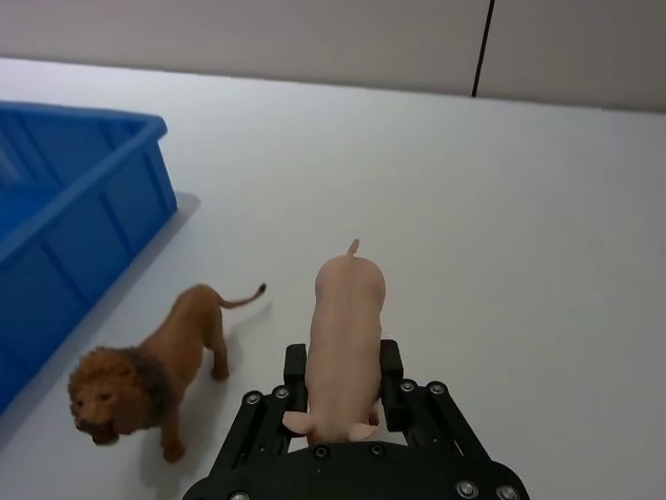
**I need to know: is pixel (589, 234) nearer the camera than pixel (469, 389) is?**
Nope

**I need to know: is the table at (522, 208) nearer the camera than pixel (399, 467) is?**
Nope

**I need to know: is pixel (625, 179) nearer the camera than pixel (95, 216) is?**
Nope

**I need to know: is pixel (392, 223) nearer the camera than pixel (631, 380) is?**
Nope

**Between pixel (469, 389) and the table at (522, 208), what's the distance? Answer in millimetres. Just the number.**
166

